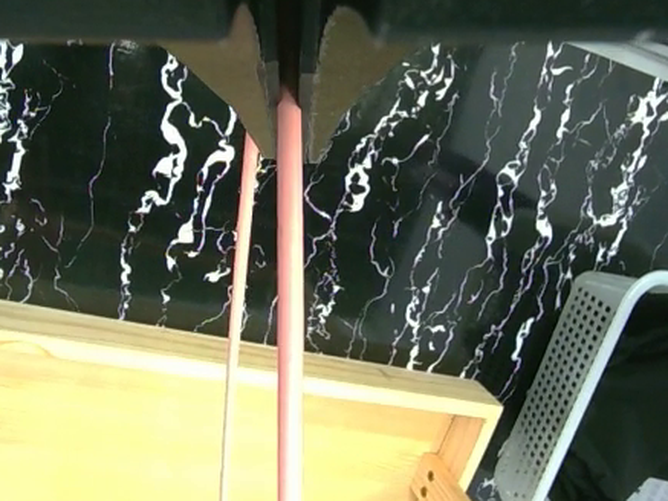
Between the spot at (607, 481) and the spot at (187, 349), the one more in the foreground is the spot at (187, 349).
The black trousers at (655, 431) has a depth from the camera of sixty-seven centimetres.
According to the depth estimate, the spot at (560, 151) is sixty-one centimetres from the camera.
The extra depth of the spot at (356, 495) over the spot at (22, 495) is fourteen centimetres.
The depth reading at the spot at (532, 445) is sixty-six centimetres.
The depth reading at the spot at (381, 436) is sixty-six centimetres.
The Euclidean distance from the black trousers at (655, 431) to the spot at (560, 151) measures thirty-two centimetres.
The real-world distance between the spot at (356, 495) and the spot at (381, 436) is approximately eight centimetres.
